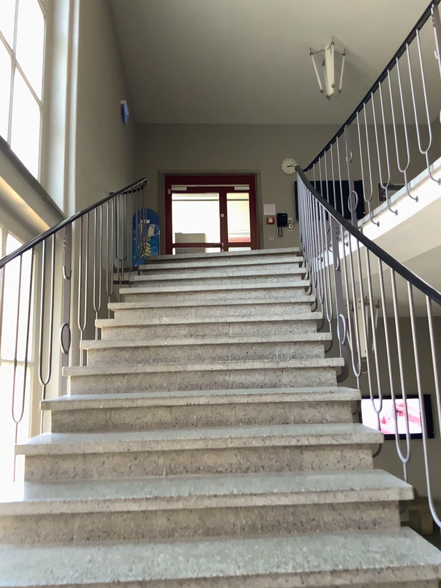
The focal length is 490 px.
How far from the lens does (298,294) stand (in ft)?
13.1

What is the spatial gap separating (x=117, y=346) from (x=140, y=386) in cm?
46

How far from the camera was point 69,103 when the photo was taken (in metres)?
4.21

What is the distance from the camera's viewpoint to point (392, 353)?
202 centimetres

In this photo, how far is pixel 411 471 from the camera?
1.88 meters

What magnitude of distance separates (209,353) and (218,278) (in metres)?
1.44

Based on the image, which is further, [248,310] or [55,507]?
[248,310]

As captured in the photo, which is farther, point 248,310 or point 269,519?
point 248,310

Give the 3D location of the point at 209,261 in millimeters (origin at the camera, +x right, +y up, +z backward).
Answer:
(-104, 255, -4824)

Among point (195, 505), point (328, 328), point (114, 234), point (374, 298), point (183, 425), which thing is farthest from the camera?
point (114, 234)

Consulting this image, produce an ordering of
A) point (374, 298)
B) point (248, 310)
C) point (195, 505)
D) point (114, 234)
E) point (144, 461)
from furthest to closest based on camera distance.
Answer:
1. point (114, 234)
2. point (248, 310)
3. point (374, 298)
4. point (144, 461)
5. point (195, 505)

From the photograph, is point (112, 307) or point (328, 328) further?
point (112, 307)

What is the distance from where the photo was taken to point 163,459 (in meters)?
2.11

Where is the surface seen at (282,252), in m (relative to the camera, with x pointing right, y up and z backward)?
(0.64, 0.36, -4.99)

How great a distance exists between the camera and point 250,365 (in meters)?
2.86

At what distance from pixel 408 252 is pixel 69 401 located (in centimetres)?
265

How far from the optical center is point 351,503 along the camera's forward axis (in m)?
1.82

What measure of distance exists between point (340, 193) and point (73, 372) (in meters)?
2.89

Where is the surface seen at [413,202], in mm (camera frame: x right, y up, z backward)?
(1314, 580, -3309)

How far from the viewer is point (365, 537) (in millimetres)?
1743

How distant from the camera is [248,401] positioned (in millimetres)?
2502

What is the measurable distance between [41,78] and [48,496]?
3.30 m

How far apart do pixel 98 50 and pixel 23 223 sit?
8.45ft
